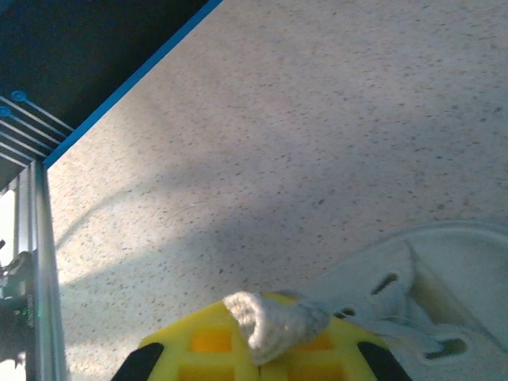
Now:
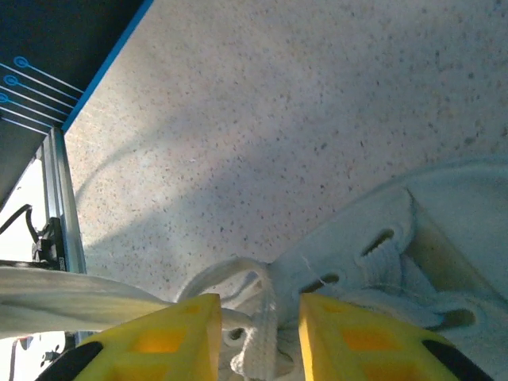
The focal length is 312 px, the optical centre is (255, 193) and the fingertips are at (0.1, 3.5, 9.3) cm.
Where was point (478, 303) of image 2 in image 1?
[469, 334]
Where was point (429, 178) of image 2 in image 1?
[423, 234]
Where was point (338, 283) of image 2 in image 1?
[356, 315]
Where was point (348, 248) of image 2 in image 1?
[360, 288]
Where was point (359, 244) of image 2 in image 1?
[368, 284]
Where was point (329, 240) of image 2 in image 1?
[342, 280]
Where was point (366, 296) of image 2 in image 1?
[382, 326]
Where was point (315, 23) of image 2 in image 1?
[313, 101]
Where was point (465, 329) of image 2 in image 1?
[460, 355]
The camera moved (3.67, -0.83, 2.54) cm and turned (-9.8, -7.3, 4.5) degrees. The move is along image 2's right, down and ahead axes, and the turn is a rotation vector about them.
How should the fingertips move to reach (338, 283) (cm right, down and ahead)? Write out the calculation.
Match in image 1: (356, 315)
Lens distortion: small
Without the rotation = (356, 315) rotated by (9.8, 7.3, -4.5) degrees = (403, 252)
Shift in x = 403 - 338 = 65 px
Pixels from centre = 403 - 255 = 148 px
Depth = (focal length * move right - pixels from centre * move ahead) / shift = (312 * 3.67 - 148 * 2.54) / 65 = (1145.04 - 375.92) / 65 = 769.12 / 65 = 11.8 cm
Right of the camera = (x - centre x) * depth / focal length = (338 - 255) * 11.8 / 312 = 3.1 cm
Down from the camera = (y - centre y) * depth / focal length = (283 - 193) * 11.8 / 312 = 3.4 cm
From the fingertips = (right, down, depth) - fingertips = (3.1, 3.4, 11.8) - (0.1, 3.5, 9.3) = (3.0, -0.1, 2.5) cm
Would the fingertips close on that exact spot? no
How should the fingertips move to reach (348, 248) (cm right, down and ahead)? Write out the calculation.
Match in image 1: (360, 288)
Lens distortion: small
Without the rotation = (360, 288) rotated by (9.8, 7.3, -4.5) degrees = (407, 225)
Shift in x = 407 - 348 = 59 px
Pixels from centre = 407 - 255 = 152 px
Depth = (focal length * move right - pixels from centre * move ahead) / shift = (312 * 3.67 - 152 * 2.54) / 59 = (1145.04 - 386.08) / 59 = 758.96 / 59 = 12.9 cm
Right of the camera = (x - centre x) * depth / focal length = (348 - 255) * 12.9 / 312 = 3.8 cm
Down from the camera = (y - centre y) * depth / focal length = (248 - 193) * 12.9 / 312 = 2.3 cm
From the fingertips = (right, down, depth) - fingertips = (3.8, 2.3, 12.9) - (0.1, 3.5, 9.3) = (3.7, -1.2, 3.6) cm
Would the fingertips close on that exact spot? no
